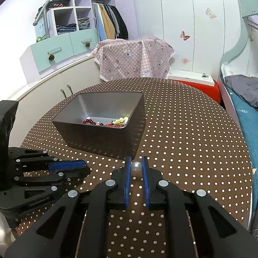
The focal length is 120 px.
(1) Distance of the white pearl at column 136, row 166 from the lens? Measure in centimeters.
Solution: 12.8 cm.
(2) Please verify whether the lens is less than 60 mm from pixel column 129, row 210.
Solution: No.
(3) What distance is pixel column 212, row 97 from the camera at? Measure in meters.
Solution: 1.120 m.
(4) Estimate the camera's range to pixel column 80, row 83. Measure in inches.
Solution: 36.0 in.
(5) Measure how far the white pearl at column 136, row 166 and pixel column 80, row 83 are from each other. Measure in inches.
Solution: 38.7 in.
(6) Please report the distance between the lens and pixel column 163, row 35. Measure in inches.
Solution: 46.1 in.
